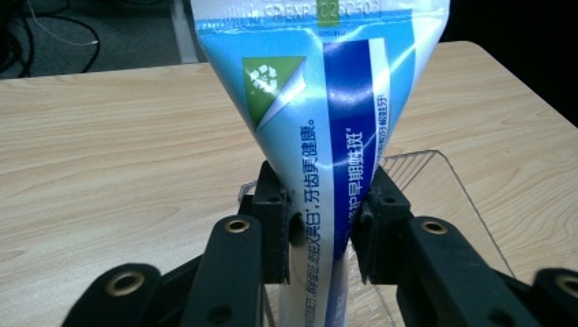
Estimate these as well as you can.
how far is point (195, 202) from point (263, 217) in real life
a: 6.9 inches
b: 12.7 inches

a: 6.9 inches

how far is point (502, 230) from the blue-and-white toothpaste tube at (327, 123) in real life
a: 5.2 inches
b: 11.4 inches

b: 11.4 inches

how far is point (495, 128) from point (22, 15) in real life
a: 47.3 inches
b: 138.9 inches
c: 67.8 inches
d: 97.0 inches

c: 67.8 inches

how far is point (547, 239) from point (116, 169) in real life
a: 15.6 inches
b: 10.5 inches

a: 15.6 inches

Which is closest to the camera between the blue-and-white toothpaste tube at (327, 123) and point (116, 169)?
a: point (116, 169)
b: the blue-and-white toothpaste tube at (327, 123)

b: the blue-and-white toothpaste tube at (327, 123)

